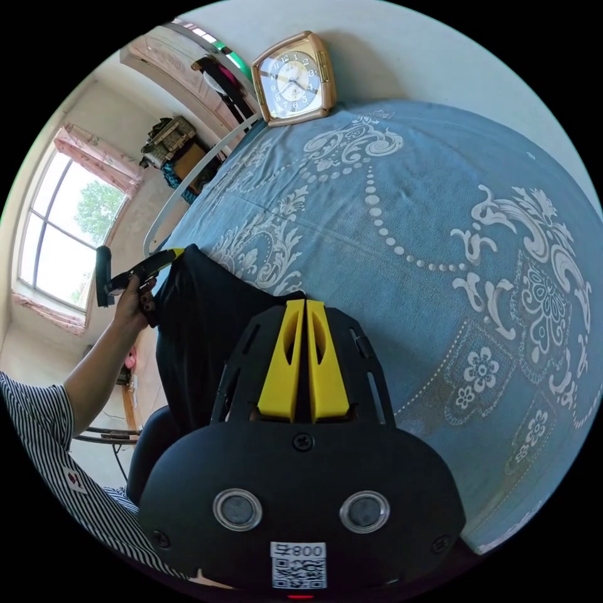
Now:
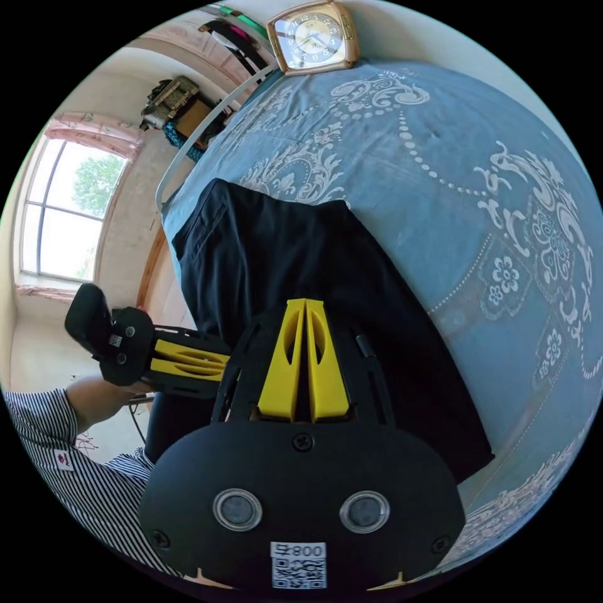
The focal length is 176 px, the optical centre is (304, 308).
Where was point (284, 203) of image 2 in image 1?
[246, 284]
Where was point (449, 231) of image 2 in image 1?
[413, 326]
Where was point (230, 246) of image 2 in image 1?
[196, 324]
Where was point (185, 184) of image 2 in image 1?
[171, 238]
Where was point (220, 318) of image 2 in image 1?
[187, 395]
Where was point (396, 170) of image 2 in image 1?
[357, 249]
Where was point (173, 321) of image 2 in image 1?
hidden
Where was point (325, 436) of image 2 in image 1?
on the gripper
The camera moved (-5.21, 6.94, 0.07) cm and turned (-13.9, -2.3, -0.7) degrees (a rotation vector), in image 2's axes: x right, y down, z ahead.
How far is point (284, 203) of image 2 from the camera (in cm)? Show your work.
In image 1: (246, 284)
Lens distortion: too large to triangulate
Depth ≈ 24.8 cm
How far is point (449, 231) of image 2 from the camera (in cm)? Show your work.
In image 1: (413, 326)
Lens distortion: too large to triangulate
Depth ≈ 14.9 cm
